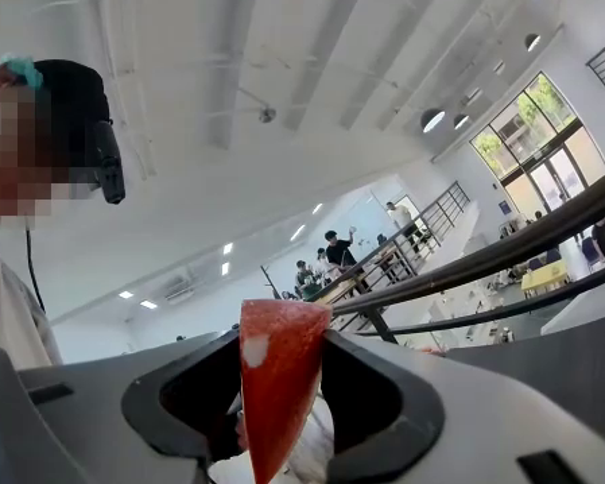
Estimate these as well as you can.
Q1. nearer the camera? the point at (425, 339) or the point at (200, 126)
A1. the point at (200, 126)

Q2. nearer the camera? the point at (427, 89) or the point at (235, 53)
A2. the point at (235, 53)

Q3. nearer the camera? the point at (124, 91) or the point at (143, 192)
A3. the point at (124, 91)

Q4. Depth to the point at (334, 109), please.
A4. 11.7 feet

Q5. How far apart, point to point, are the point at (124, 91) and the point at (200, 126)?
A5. 3.8 feet

